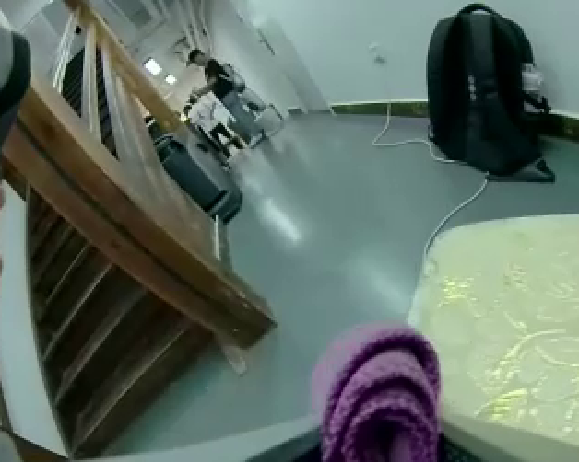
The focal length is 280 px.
What's the camera's distance to the spot at 353,264, in metres? Format: JSON Answer: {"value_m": 0.91}
What's the camera's distance to the spot at 347,72, in metres? Format: JSON Answer: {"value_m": 1.92}
What's the camera's distance to the spot at 290,70, in metres? Format: JSON Answer: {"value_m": 3.01}
What's the camera's distance to the spot at 484,109, in metres? Format: JSON Answer: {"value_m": 0.68}
